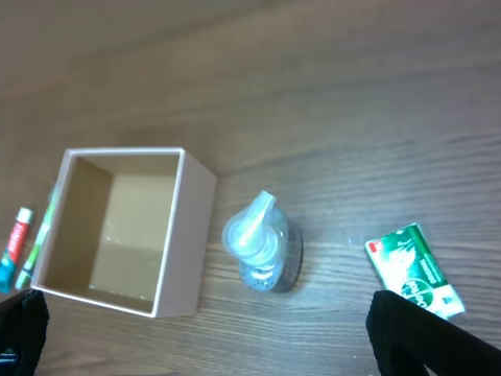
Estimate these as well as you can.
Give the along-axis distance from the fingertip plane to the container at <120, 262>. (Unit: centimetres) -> 33.4 cm.
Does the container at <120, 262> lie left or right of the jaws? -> Left.
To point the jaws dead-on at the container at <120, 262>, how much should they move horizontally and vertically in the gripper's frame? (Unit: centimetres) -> Left by 12.3 cm; down by 23.7 cm.
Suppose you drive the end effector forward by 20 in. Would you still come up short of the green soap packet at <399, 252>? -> Nope.
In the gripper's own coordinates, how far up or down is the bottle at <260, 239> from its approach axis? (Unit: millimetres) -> Down by 82 mm.
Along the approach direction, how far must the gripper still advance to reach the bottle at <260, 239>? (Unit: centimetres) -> 16.1 cm.
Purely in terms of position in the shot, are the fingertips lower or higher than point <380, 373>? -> Higher.
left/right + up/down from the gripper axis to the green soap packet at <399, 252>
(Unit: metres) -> Right by 0.194 m; down by 0.127 m.
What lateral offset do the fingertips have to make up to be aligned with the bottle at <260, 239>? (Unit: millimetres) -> Right by 46 mm.
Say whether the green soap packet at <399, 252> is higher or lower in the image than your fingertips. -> Higher.
